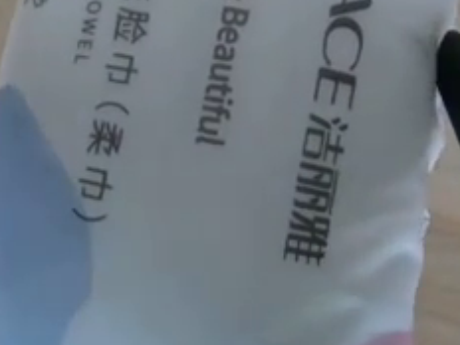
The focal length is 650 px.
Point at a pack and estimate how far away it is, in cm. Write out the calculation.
Position in the image: (240, 90)
Edges: (7, 40), (440, 107)
Span in the image = √((440 - 7)² + (107 - 40)²) = 438 px
Real span ≈ 7.9 cm
Depth = focal length × real span / span in the image = 650 × 7.9 / 438 = 11.7 cm
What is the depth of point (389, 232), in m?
0.11
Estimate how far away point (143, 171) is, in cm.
10.7
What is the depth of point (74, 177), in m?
0.11
